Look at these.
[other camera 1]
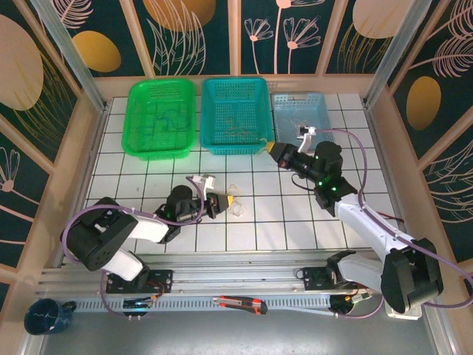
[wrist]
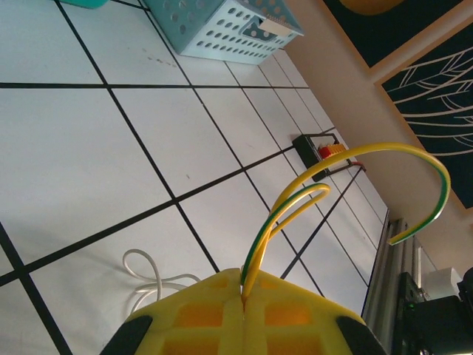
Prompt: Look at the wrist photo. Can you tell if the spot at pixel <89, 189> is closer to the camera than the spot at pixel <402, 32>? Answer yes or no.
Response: Yes.

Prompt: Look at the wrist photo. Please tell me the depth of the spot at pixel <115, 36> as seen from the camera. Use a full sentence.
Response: The spot at pixel <115, 36> is at a depth of 251 millimetres.

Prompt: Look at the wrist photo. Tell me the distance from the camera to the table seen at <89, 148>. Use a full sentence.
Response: The camera's distance to the table seen at <89, 148> comes out to 181 millimetres.

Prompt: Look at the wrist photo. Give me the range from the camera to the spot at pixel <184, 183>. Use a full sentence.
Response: From where the picture was taken, the spot at pixel <184, 183> is about 224 millimetres away.

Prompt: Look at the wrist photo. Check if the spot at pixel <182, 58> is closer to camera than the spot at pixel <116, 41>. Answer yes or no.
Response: No.

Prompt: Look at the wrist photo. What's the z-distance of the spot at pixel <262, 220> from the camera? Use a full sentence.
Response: The photo places the spot at pixel <262, 220> at a depth of 272 millimetres.

